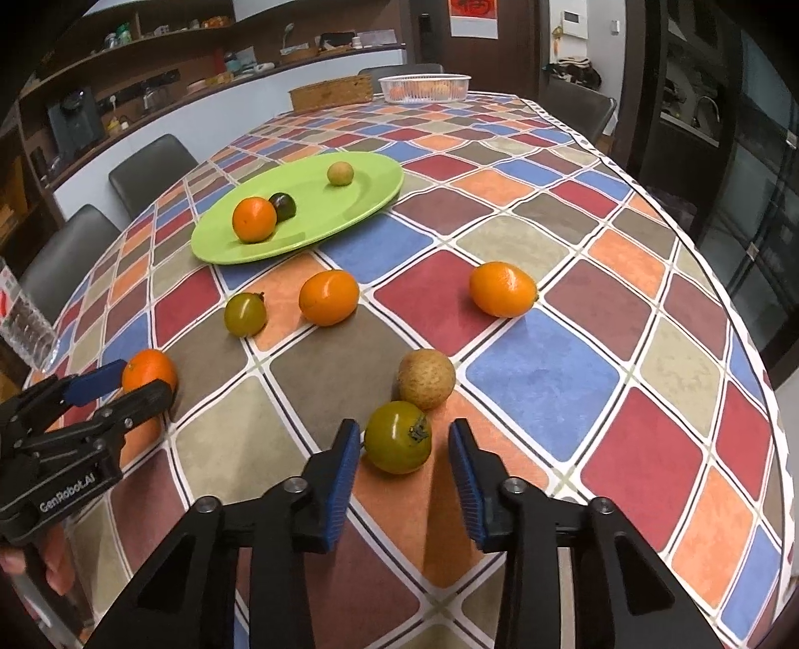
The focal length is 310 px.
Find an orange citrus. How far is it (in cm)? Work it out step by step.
Pixel: (328, 297)
Endpoints: (301, 313), (356, 282)
Size in the image = √((356 − 301)² + (313 − 282)²) = 63 px
Physical size ≈ 3.4 cm
Distance = focal length × physical size ÷ size in the image = 310 × 3.4 ÷ 63 = 16.7 cm
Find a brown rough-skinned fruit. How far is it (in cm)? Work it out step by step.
Pixel: (426, 378)
Endpoints: (399, 366), (452, 391)
Size in the image = √((452 − 399)² + (391 − 366)²) = 59 px
Physical size ≈ 2.5 cm
Distance = focal length × physical size ÷ size in the image = 310 × 2.5 ÷ 59 = 13.1 cm
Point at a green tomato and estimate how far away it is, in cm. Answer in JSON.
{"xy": [398, 437], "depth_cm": 11.0}
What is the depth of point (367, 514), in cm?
11.3
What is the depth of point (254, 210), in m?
0.21
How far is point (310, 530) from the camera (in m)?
0.06
